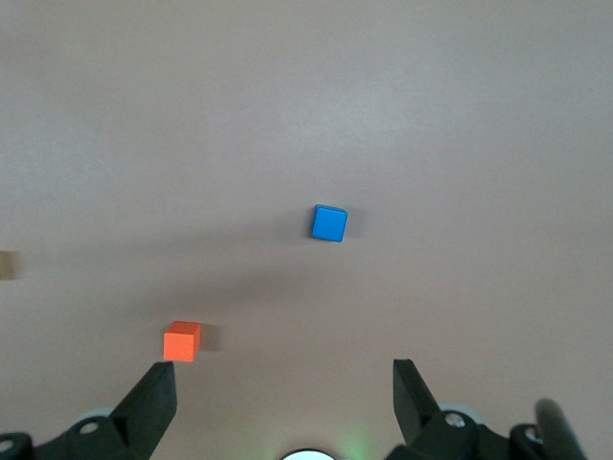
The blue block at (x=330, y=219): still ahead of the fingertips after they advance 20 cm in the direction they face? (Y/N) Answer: Y.
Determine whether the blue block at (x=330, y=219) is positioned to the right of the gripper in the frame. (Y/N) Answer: Y.
